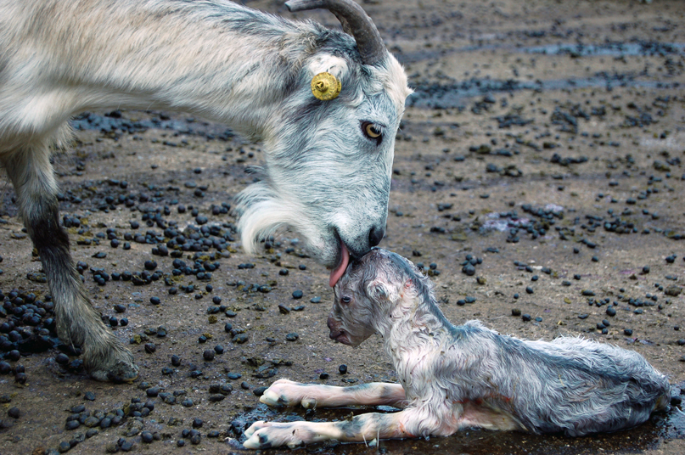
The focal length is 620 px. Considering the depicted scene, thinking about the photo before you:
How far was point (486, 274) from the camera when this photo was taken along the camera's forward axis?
6.16 meters

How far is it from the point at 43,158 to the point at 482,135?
759 centimetres

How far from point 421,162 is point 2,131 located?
255 inches

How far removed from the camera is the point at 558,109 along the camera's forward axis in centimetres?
1203

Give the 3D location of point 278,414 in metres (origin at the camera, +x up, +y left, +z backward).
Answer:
(-1.15, 0.39, -3.82)

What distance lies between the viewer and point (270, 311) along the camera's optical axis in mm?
5191

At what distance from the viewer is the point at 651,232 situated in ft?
23.5

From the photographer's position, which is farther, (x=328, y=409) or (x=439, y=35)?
(x=439, y=35)

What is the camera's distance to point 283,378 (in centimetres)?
427

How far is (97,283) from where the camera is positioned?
5285 millimetres

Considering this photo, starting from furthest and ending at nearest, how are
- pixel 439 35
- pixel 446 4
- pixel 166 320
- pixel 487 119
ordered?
pixel 446 4, pixel 439 35, pixel 487 119, pixel 166 320

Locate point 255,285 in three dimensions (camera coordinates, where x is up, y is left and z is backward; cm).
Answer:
(-52, 78, -556)

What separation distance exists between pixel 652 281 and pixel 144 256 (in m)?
4.86

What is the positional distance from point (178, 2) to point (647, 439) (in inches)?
154

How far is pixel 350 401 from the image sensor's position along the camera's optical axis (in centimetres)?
385

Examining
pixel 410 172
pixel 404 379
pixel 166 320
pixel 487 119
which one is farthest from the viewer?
pixel 487 119

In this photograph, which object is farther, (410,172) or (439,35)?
(439,35)

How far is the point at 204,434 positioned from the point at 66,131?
8.88 ft

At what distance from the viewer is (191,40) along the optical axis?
3.85 meters

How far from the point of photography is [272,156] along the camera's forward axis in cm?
413

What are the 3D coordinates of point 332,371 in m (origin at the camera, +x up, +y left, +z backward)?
(-1.02, 0.07, -4.39)

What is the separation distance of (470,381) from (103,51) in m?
2.95
